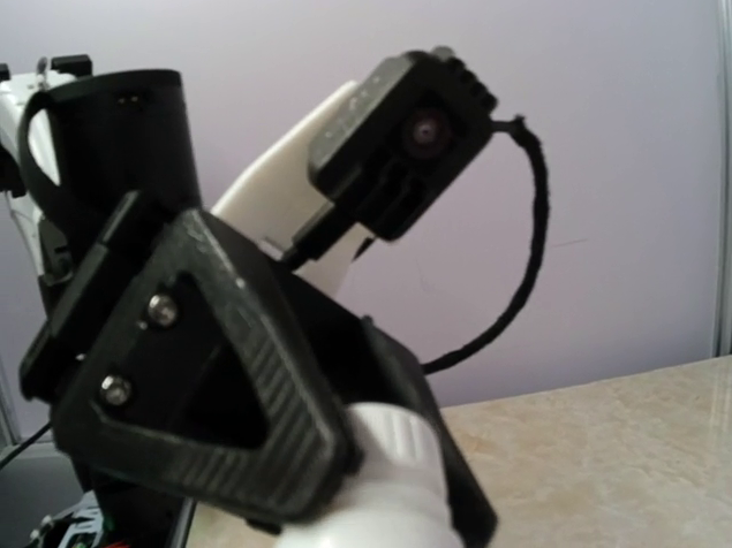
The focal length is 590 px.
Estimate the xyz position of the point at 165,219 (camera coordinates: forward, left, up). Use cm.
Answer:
(15.1, 5.3, 1.5)

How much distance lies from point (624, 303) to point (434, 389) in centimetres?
28.6

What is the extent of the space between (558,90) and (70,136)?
2.008ft

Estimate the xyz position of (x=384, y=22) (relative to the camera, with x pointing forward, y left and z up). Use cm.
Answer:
(63.8, -2.1, 28.6)

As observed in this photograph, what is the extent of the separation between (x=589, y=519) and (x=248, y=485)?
0.481 m

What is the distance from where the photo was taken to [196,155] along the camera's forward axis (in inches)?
25.83

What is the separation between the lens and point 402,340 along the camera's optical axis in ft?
2.435

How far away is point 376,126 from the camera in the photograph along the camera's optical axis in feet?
0.508

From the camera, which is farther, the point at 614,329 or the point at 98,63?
the point at 614,329

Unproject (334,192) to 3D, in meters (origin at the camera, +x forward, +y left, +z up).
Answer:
(0.159, 0.008, 0.022)

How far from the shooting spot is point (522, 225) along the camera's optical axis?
2.362ft

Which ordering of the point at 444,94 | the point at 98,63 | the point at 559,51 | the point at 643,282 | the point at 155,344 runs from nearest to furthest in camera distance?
the point at 155,344 → the point at 444,94 → the point at 98,63 → the point at 559,51 → the point at 643,282

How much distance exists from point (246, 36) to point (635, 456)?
0.617 meters

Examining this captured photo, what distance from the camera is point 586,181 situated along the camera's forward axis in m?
0.714

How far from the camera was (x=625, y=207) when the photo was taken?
2.391ft

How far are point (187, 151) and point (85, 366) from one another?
125mm

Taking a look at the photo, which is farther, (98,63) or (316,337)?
(98,63)

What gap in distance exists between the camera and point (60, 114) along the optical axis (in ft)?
0.666

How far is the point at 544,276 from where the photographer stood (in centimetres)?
74.1

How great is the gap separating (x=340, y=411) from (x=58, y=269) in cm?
22.6

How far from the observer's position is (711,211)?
0.745 meters

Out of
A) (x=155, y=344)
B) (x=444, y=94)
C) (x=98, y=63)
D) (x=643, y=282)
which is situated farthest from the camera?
(x=643, y=282)

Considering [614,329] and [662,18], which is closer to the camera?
[662,18]
